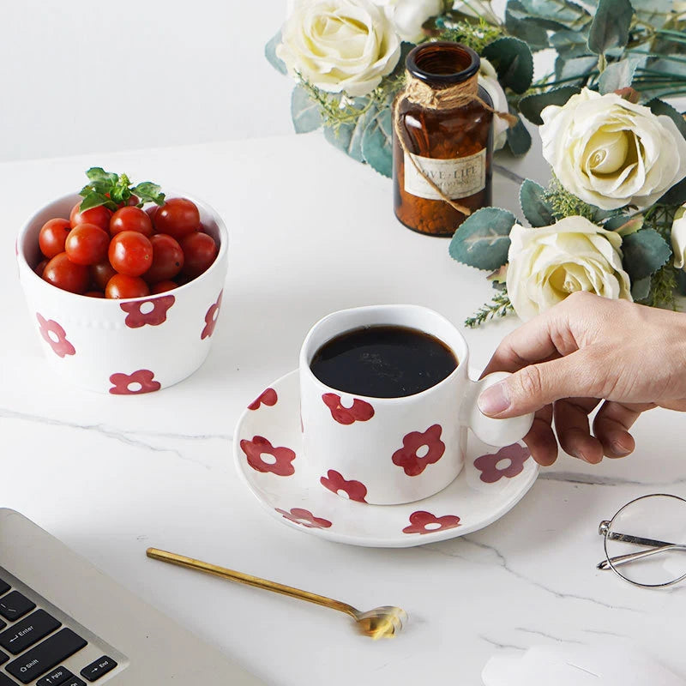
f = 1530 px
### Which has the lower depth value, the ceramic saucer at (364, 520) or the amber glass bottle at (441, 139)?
The ceramic saucer

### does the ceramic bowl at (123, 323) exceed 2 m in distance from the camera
No

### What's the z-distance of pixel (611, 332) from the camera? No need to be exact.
0.80 m

